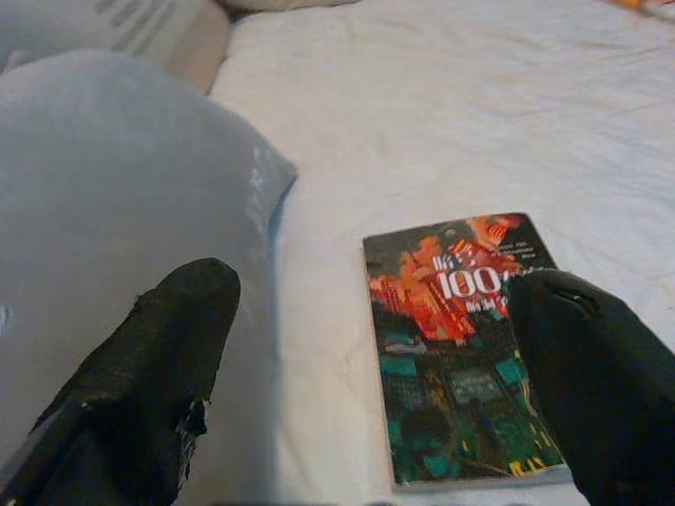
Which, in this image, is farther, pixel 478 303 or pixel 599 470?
pixel 478 303

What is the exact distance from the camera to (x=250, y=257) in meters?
0.30

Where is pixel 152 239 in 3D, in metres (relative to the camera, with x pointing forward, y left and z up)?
(0.233, 0.102, 0.009)

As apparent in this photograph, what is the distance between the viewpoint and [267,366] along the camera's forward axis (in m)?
0.29

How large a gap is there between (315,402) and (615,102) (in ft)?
1.71

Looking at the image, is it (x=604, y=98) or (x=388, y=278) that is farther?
(x=604, y=98)

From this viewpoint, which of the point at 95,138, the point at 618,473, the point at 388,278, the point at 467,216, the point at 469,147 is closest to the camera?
the point at 618,473

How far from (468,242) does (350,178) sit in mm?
167

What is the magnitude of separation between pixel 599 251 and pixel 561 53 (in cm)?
43.6

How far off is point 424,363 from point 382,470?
7.5 centimetres

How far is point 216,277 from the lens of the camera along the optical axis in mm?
91

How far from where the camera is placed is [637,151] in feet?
1.52

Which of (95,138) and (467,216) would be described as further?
(467,216)

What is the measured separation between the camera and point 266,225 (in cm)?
36.0

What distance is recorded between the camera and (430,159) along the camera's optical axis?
495 mm

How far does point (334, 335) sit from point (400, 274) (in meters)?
0.07

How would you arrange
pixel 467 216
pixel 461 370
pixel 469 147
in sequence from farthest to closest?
pixel 469 147, pixel 467 216, pixel 461 370

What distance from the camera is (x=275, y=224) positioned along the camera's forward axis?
1.446ft

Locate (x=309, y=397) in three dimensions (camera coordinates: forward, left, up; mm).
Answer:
(302, 23, -99)

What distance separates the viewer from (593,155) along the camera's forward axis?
0.47 metres

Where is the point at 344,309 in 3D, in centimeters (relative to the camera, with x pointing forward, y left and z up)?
(35.4, -0.2, -4.4)

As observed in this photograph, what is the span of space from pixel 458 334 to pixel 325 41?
0.69 meters

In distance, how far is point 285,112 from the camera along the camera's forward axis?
0.62m
